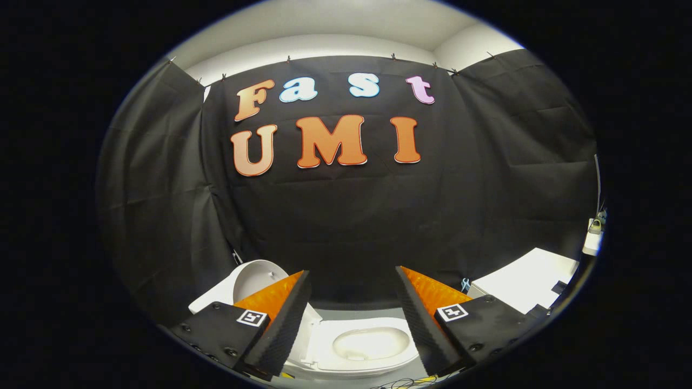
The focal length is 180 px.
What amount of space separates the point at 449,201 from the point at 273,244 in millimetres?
1136

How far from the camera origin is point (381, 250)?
3.280 ft

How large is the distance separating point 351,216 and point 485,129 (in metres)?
1.23

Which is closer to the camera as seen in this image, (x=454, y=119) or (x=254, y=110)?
(x=254, y=110)

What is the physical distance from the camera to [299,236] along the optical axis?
995mm

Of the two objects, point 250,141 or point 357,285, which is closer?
point 250,141

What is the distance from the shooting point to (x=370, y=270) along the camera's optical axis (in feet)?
3.35

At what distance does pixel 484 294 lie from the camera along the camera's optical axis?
0.36 m

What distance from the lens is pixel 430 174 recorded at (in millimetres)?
976

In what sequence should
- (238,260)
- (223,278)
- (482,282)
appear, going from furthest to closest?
(238,260) > (223,278) > (482,282)

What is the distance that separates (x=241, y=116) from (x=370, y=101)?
2.856 ft

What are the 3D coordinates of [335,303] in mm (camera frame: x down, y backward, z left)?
(873, -1110, 114)

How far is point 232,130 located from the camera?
2.947 ft

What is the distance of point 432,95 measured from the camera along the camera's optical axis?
0.99 m

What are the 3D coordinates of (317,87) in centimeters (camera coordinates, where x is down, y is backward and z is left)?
(-87.1, -93.1, 22.4)

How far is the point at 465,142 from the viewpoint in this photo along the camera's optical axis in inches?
38.45

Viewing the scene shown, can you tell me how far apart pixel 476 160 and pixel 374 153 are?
2.381 feet

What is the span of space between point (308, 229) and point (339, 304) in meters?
0.72

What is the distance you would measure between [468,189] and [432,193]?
0.908 ft

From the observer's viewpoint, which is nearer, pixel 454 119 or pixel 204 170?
pixel 204 170

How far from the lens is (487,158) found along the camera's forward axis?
93.9 centimetres

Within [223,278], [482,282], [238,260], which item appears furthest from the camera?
[238,260]

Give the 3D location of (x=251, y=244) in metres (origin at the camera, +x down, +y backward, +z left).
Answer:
(0.331, -1.030, 0.672)
